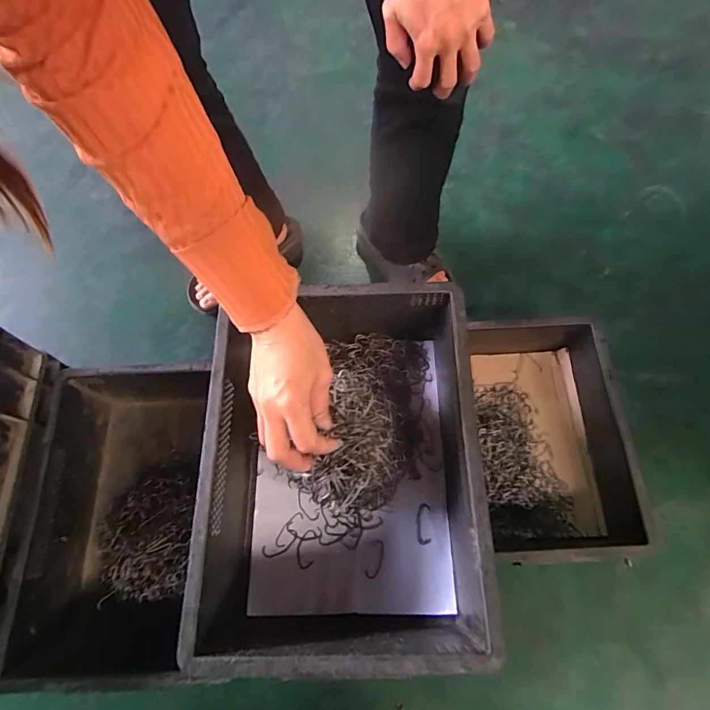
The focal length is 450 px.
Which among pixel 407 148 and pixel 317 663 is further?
pixel 407 148

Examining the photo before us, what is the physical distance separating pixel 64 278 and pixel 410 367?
0.75 metres

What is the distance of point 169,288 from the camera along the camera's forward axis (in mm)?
860

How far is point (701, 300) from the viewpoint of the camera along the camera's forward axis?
2.643 ft

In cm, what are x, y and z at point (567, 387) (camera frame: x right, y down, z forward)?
(35.8, 5.4, 75.4)

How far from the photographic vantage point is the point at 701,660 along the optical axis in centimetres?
62.6

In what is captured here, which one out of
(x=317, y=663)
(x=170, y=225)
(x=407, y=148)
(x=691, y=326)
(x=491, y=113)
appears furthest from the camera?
(x=491, y=113)

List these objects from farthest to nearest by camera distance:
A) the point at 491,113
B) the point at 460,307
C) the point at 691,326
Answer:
1. the point at 491,113
2. the point at 691,326
3. the point at 460,307

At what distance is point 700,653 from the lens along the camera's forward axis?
627 mm

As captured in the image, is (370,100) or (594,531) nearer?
(594,531)

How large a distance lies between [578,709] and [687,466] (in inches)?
15.54

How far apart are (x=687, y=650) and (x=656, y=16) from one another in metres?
1.39

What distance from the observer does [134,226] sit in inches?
36.16

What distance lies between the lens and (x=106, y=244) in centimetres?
91.2

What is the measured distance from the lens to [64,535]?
0.54 meters

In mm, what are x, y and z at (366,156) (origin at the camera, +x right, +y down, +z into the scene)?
(26, -465, 1046)

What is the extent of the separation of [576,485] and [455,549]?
349mm

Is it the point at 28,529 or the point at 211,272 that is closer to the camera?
the point at 211,272

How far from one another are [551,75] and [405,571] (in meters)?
1.15

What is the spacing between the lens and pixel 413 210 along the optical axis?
0.71 meters

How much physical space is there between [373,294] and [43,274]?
30.24 inches

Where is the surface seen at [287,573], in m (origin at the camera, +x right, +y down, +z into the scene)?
(-0.070, 0.227, 0.467)

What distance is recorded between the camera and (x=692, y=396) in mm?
751
